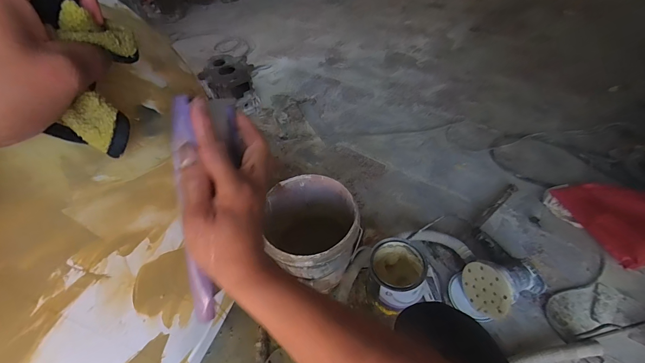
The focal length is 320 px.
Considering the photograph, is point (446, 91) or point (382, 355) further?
point (446, 91)

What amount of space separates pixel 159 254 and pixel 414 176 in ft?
3.430

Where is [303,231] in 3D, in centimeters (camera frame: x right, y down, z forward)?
(-6.0, 15.5, 100.9)

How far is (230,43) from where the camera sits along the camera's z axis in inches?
79.37

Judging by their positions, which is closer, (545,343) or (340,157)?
(545,343)

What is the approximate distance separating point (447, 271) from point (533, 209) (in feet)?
1.332

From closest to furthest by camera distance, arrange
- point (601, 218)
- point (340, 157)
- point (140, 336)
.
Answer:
point (140, 336) → point (601, 218) → point (340, 157)

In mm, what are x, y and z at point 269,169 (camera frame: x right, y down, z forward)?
(-216, -47, 1306)

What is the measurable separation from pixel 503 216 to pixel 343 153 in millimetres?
622

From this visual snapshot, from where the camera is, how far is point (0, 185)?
20.4cm

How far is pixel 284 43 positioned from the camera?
2.016 m

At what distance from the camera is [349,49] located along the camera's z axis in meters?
2.078

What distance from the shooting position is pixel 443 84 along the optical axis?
160.3 centimetres

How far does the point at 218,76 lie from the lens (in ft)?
4.926

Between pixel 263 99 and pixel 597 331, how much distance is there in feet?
4.974

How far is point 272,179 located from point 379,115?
0.569m

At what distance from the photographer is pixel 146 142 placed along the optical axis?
28.9cm

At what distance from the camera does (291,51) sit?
1.968 metres

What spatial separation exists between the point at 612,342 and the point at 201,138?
106.3 centimetres

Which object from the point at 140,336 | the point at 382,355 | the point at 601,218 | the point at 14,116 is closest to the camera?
the point at 14,116

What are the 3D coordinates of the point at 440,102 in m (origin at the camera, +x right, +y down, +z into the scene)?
(0.543, -0.362, 1.480)

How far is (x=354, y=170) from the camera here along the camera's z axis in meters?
1.267

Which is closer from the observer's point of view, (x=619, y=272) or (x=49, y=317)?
(x=49, y=317)
